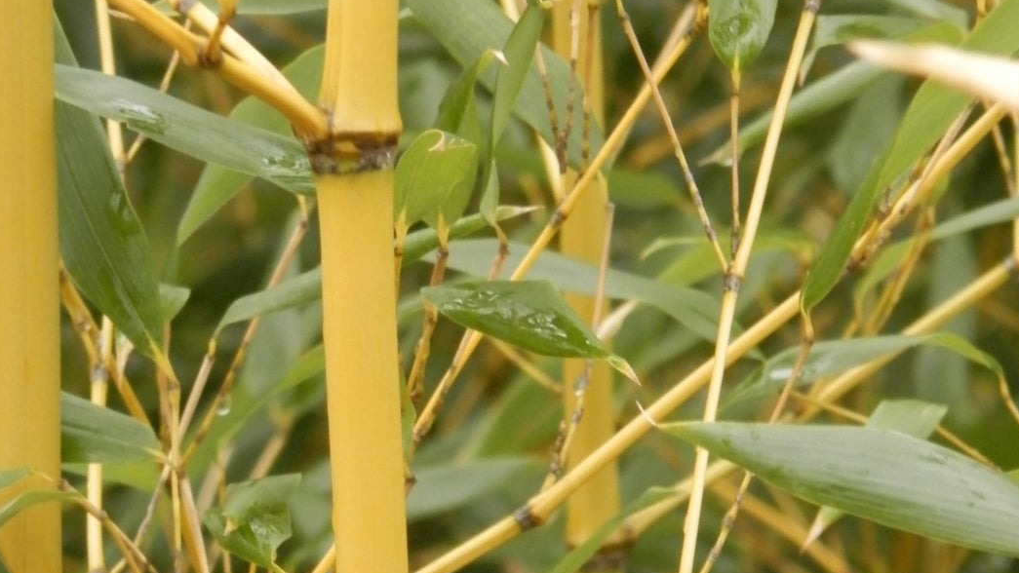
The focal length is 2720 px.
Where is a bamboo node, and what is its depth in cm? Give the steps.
Position in the image: (353, 153)
Opposite edges: (309, 156), (396, 150)
Apparent size = √((396 - 309)² + (156 - 150)²) = 87 px
Real size ≈ 2.2 cm
Depth = focal length · real size / apparent size = 2720 · 2.2 / 87 = 68.8 cm
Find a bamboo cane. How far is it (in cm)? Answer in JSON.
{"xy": [586, 520], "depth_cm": 102.8}
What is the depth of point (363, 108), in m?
0.688
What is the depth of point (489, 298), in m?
0.779
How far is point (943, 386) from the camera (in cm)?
138.0
